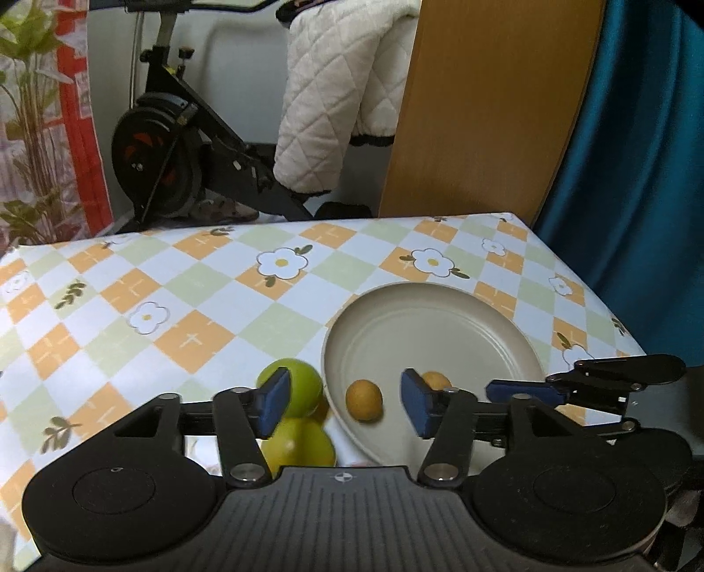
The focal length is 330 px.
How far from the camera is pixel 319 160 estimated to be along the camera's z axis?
69.7cm

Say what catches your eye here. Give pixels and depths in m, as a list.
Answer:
- plate (440, 325): 0.307 m

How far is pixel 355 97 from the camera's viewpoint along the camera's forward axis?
0.61 m

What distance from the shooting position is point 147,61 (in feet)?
2.38

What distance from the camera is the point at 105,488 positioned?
0.04m

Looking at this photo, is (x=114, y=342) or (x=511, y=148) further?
(x=511, y=148)

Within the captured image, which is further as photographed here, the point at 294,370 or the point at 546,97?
the point at 546,97

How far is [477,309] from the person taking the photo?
31.1cm

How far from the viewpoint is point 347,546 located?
41 millimetres

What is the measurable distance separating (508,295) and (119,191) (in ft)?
4.81

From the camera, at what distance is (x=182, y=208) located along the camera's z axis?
1104mm

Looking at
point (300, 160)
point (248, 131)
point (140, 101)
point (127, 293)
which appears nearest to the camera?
point (127, 293)

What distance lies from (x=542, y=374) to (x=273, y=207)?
3.150 feet

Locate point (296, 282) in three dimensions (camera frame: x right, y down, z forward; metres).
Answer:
(-0.051, -0.016, 0.342)

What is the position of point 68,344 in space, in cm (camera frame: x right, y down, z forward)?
(-26.9, 4.5, 23.5)

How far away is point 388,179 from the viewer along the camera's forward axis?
0.60 meters

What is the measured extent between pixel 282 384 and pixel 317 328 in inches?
6.80

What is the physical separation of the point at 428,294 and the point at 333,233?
0.16 metres
